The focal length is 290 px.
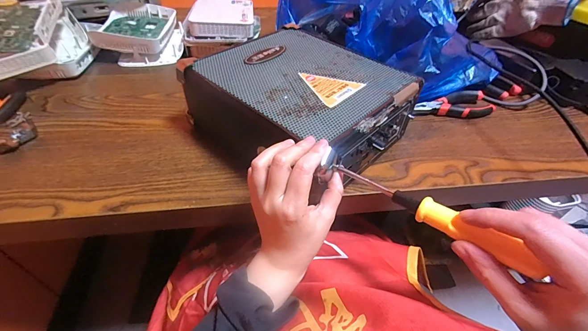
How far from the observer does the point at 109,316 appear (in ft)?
3.086

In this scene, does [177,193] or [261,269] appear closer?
[261,269]

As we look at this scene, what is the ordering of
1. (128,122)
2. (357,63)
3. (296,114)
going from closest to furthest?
(296,114), (357,63), (128,122)

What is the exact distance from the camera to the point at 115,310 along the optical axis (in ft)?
3.124

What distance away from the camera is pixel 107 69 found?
21.23 inches

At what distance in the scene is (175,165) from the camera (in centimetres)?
37.8

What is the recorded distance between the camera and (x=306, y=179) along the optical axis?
239mm

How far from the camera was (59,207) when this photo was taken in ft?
1.067

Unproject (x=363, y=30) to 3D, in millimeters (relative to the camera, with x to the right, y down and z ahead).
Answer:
(114, -221, 482)

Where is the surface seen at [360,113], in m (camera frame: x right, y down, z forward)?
(0.070, -0.055, 0.310)

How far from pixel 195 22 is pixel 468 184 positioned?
513 mm

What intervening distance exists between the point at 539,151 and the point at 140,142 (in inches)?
22.01

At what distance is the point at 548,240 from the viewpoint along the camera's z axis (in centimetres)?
16.6

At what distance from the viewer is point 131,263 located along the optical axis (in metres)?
1.004

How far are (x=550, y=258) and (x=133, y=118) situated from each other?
19.22 inches

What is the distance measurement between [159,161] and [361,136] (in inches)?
10.13

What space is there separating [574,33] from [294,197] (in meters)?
0.632

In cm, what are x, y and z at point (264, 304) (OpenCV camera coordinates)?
(-2.5, 11.5, 24.4)

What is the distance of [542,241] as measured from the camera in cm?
16.7

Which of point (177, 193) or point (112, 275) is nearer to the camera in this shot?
point (177, 193)

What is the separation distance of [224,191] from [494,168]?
1.163 feet

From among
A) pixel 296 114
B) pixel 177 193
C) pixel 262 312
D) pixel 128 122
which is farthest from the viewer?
pixel 128 122

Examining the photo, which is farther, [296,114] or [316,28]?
[316,28]
